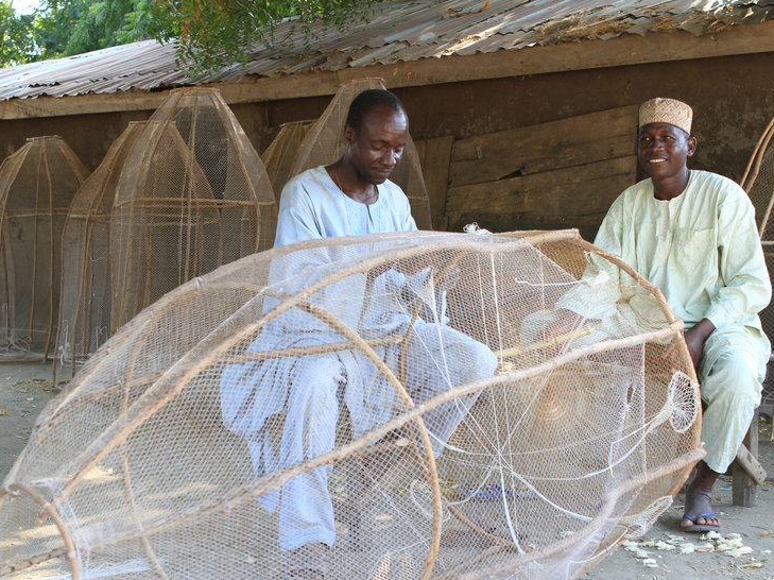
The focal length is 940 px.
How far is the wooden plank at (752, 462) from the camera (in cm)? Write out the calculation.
Endpoints: (737, 450), (765, 481)
True span ≈ 15.9 cm
Span in pixels = sqrt((765 - 737)^2 + (481 - 450)^2) = 42 px
Distance = focal length * true span / span in pixels = 940 * 15.9 / 42 = 355.9 cm
